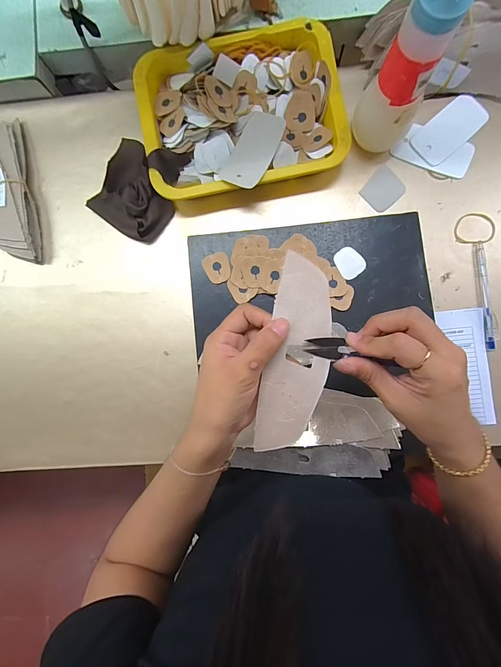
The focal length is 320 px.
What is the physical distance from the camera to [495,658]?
0.538ft

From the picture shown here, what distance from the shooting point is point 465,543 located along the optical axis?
0.227m

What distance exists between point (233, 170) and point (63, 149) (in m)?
0.254

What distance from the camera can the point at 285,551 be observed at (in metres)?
0.224

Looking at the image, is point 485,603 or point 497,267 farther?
point 497,267

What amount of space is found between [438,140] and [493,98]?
0.290 feet

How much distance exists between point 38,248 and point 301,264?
0.385 m

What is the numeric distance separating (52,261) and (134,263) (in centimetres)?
11.9

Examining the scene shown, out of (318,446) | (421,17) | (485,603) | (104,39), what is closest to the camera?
(485,603)

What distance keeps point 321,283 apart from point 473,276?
0.908 feet

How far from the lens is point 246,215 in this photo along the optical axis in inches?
17.32

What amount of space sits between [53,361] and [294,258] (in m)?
0.373

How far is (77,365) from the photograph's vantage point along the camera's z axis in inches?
17.71

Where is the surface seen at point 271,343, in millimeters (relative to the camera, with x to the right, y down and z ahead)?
(16, 7, 245)

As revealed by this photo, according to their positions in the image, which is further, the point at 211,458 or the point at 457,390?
the point at 211,458

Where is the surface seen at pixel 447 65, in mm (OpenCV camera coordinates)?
(242, -330, 392)

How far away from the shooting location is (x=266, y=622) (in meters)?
0.189

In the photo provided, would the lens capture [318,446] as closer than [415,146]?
Yes

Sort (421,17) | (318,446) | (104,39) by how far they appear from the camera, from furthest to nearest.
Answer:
(104,39) → (318,446) → (421,17)

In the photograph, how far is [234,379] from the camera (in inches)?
9.73

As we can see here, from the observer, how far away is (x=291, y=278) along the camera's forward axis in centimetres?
27.0

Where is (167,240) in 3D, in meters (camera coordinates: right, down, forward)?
(-0.115, -0.130, 0.444)

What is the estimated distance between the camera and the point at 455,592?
194 millimetres
